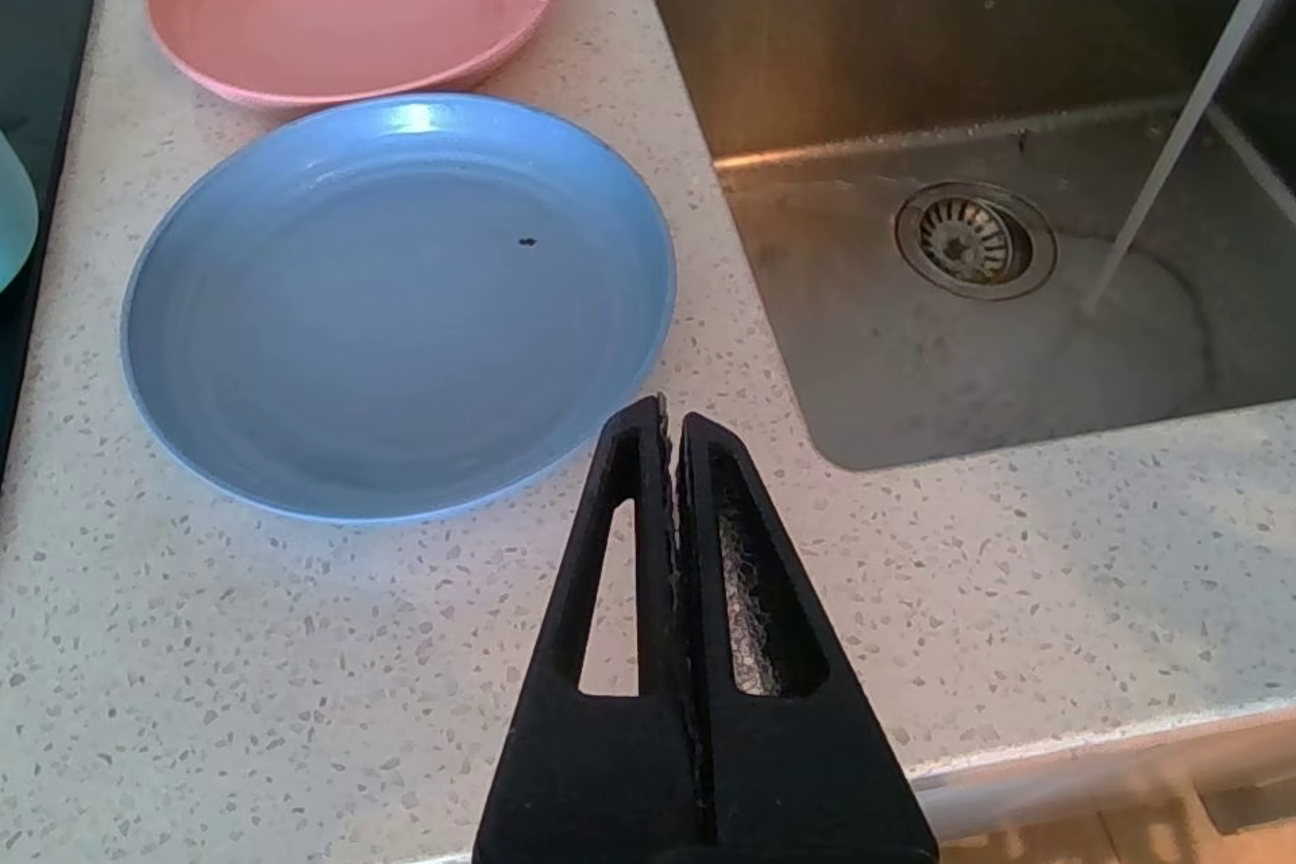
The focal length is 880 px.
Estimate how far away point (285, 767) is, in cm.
26.4
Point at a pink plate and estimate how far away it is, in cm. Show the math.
Location: (289, 39)
Opposite edges: (159, 41), (524, 41)
Span in pixels = 524 - 159 = 365 px
Actual span ≈ 16.5 cm
Depth = focal length · actual span / span in pixels = 880 · 16.5 / 365 = 39.8 cm
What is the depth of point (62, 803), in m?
0.26
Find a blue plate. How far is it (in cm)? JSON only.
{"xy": [404, 280], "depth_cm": 35.0}
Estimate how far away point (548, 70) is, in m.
0.42
